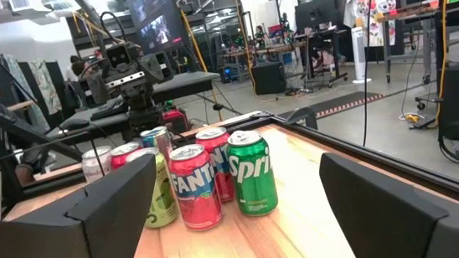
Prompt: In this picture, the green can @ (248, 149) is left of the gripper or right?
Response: right

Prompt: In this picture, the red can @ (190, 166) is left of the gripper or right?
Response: left

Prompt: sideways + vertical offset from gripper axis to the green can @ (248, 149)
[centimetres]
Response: 3.4 right, then 12.3 down

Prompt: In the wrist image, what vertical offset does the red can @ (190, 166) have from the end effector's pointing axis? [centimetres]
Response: 14.4 down

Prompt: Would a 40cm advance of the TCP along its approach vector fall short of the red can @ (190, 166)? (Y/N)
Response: N

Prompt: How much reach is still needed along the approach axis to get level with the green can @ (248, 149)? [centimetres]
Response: 24.9

